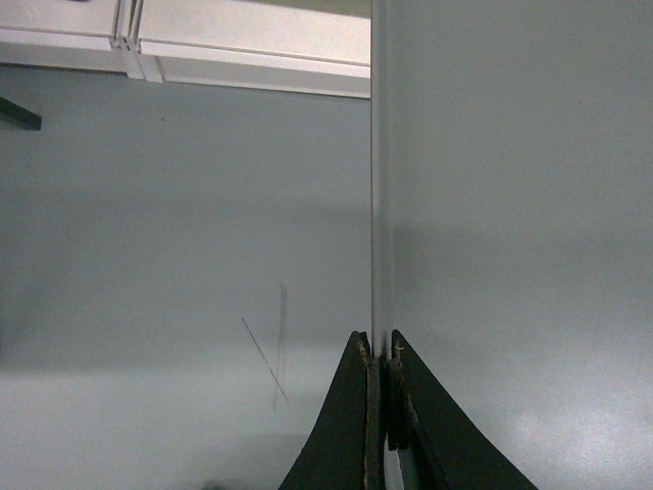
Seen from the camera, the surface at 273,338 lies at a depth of 36.1 inches.
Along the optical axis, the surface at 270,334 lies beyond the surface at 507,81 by 30.9 inches.
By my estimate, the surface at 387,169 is 4.8 inches from the camera.
